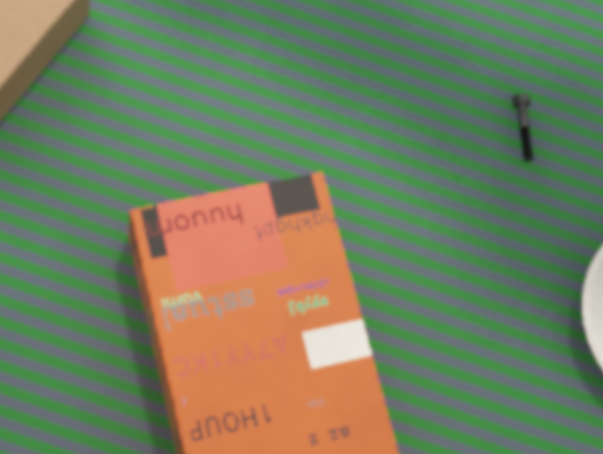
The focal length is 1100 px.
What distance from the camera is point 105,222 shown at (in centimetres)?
47.8

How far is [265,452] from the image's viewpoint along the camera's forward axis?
0.423 m

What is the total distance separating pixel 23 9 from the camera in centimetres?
46.4

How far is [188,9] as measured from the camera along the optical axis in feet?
1.677

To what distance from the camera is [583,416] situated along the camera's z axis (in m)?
0.492

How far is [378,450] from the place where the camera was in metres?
0.431

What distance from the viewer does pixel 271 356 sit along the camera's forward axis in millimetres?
434
